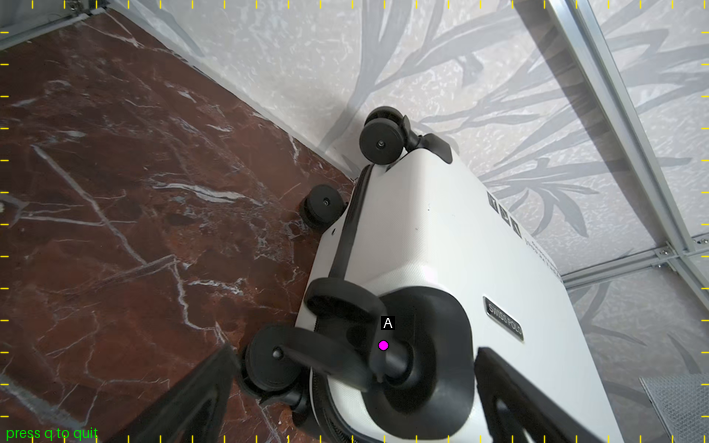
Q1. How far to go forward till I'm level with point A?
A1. 0.036 metres.

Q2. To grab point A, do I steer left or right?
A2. Right.

